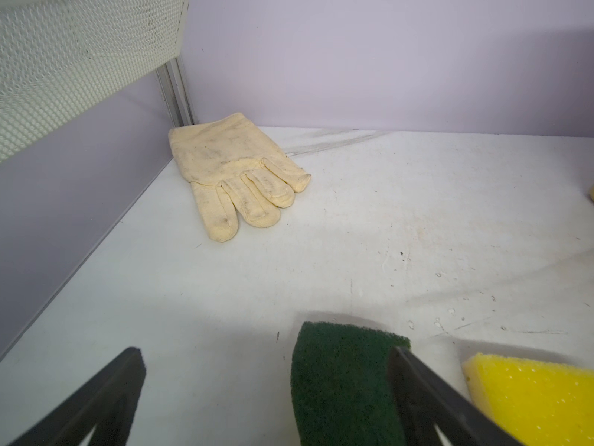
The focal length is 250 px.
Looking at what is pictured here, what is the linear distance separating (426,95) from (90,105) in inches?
16.14

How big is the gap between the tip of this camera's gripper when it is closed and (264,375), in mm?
87

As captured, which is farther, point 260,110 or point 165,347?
point 260,110

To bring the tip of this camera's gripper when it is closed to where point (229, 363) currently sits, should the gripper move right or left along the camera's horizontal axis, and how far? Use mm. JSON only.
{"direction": "left", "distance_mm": 36}

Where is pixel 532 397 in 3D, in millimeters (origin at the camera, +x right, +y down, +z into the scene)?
(122, 86, 149)

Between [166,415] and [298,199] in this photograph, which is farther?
[298,199]

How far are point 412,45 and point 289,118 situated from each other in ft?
0.634

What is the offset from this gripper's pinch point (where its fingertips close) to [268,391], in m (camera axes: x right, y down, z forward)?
(-0.008, 0.053, 0.067)

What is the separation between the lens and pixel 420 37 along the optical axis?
0.342 meters

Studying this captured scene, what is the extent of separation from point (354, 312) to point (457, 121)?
0.347 metres

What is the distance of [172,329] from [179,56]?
1.330 ft

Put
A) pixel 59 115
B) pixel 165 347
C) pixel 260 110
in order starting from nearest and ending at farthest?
pixel 59 115 < pixel 165 347 < pixel 260 110

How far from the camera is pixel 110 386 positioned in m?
0.070

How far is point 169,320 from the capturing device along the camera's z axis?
7.54 inches

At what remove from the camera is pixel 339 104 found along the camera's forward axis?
0.409m

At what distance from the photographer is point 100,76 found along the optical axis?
0.140 metres

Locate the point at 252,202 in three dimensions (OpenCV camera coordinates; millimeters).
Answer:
(-50, -21, 268)

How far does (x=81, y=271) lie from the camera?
0.221 meters

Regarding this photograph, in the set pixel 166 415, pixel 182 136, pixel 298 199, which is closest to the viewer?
pixel 166 415

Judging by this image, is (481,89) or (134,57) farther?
(481,89)

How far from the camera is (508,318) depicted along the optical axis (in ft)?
0.655

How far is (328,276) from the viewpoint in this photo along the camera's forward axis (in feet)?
0.724

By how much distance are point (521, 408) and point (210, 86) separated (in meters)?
0.491

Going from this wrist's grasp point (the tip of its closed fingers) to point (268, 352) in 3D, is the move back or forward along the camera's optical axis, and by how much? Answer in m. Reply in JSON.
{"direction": "forward", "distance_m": 0.082}

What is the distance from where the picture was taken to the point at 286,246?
242 millimetres

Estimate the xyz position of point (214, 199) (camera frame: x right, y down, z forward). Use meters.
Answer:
(-0.095, -0.026, 0.275)

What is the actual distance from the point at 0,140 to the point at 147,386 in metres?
0.156
